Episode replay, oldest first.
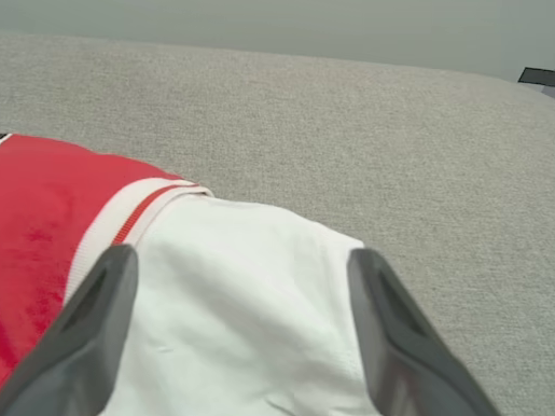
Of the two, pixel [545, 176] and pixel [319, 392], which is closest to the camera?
Pixel [319, 392] is closer to the camera.

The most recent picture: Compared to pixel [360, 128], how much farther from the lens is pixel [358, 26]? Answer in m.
That's about 0.232 m.

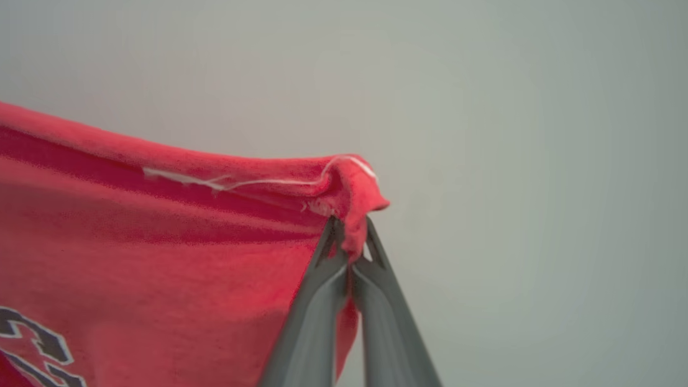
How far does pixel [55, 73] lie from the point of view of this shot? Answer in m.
0.192 m from the camera.

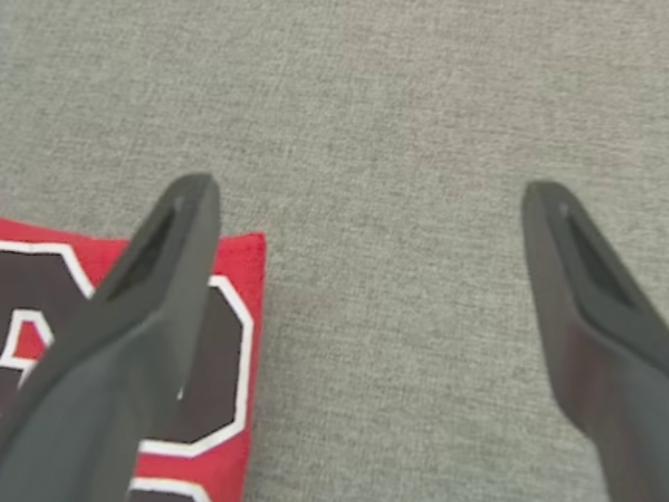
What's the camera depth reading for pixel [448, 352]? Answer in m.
Its depth is about 0.197 m.

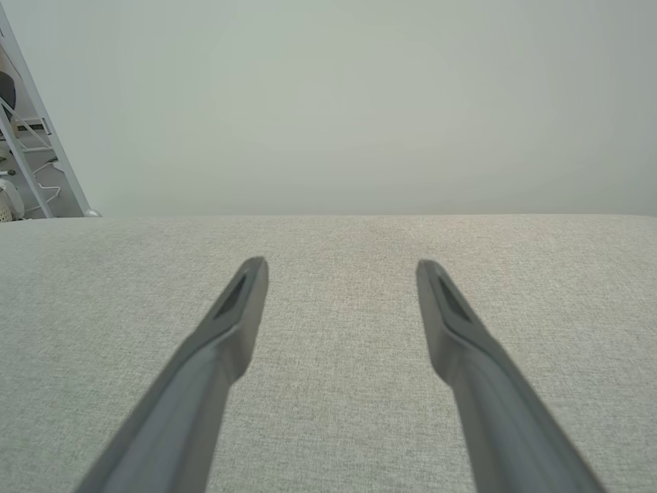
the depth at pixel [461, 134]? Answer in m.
Maybe 0.538 m.

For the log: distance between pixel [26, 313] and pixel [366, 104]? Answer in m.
~0.473 m

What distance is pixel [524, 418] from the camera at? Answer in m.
I'd estimate 0.063 m.

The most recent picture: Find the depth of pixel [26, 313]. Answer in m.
It's roughly 0.325 m from the lens.

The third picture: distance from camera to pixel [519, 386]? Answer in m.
Close to 0.192 m.

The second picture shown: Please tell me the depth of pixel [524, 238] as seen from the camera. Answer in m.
Around 0.197 m.

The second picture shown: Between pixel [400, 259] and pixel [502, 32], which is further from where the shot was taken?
I think pixel [400, 259].

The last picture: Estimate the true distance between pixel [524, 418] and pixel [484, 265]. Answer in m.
Roughly 0.294 m in a straight line.

